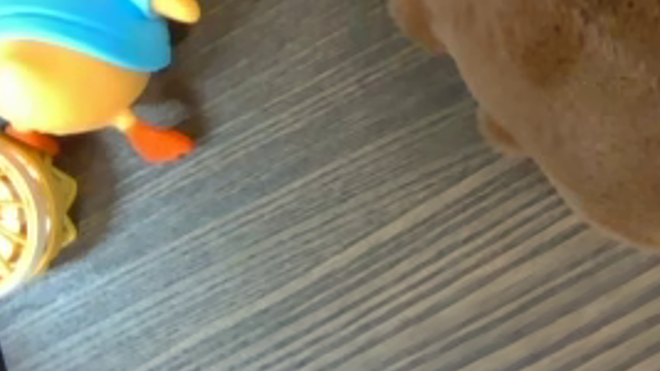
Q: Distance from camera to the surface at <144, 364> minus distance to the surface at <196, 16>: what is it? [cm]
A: 5
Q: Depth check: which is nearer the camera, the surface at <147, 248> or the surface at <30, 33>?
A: surface at <30, 33>
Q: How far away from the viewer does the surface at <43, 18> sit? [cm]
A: 21
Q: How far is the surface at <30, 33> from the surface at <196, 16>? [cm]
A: 4
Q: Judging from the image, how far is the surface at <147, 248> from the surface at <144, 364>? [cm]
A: 4
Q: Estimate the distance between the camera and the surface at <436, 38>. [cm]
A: 20
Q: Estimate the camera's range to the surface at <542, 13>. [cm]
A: 15
